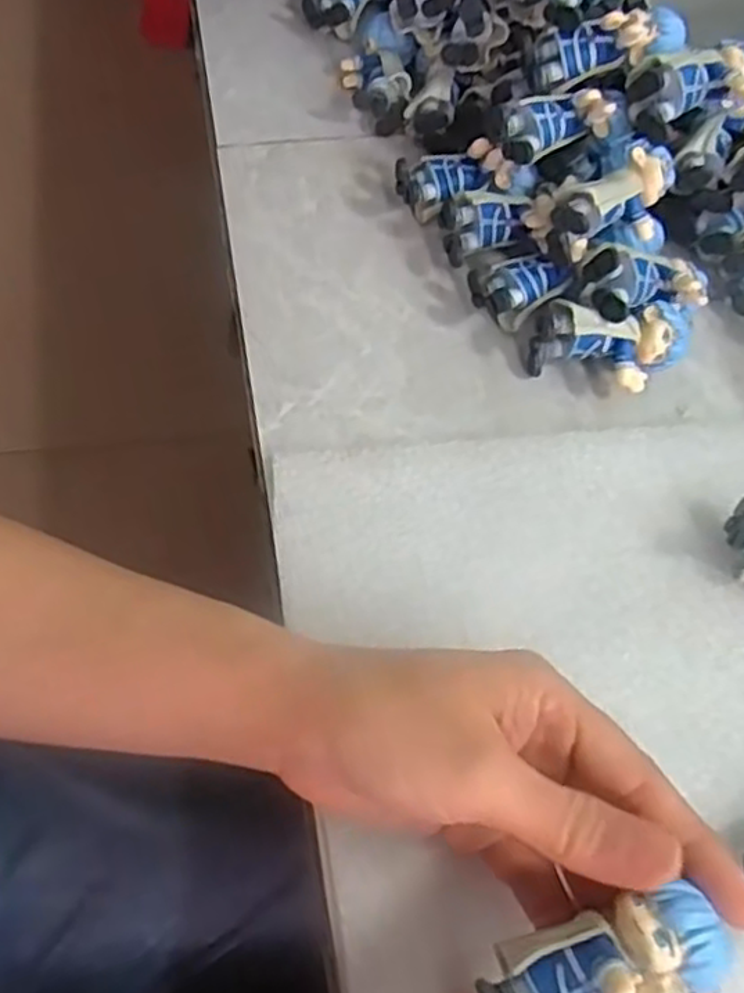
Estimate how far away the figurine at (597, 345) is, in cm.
33.8
